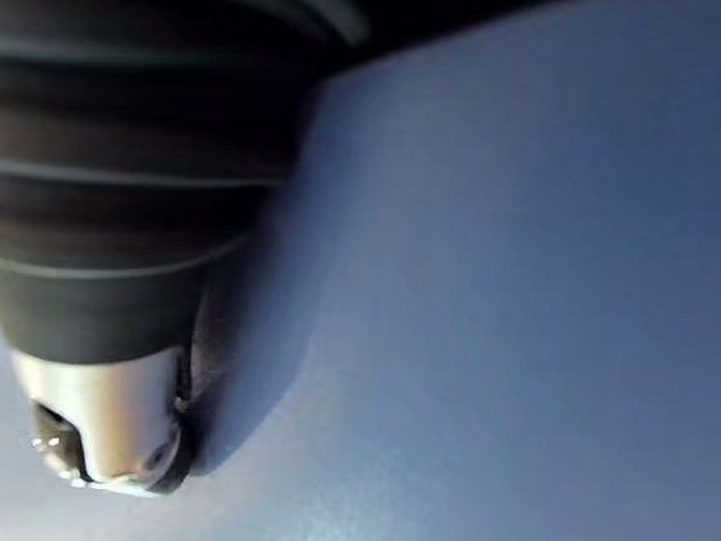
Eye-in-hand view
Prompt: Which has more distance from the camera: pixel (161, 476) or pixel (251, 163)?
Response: pixel (161, 476)

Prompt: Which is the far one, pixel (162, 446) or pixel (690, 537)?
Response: pixel (162, 446)

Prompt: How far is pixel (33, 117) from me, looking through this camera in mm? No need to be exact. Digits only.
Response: 55

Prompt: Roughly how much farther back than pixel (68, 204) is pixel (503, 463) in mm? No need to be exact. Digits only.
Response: 21

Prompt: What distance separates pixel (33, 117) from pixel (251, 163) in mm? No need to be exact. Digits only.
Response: 32

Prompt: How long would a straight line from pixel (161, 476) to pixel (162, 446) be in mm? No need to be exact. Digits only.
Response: 11

